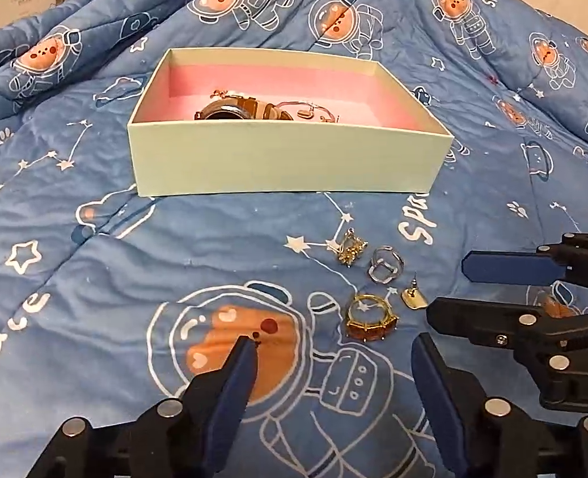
Can you tell if the spot at [491, 330] is more than 0.2 meters away from the camera?
No
Say whether the spot at [177, 231] sits closer to the lens than the spot at [110, 89] does.
Yes
Guess how far the spot at [190, 220] is from the lens. I need it in m. Digits only.
0.186
Please give distance of the spot at [110, 89] from the spot at [177, 231]. I need it in m. Digits only.
0.213
Is it the spot at [449, 255] or the spot at [430, 402] that's farther from the camera?
spot at [449, 255]
How much distance separates the camera from the spot at [39, 272]? I need it in m. Digits only.
0.139
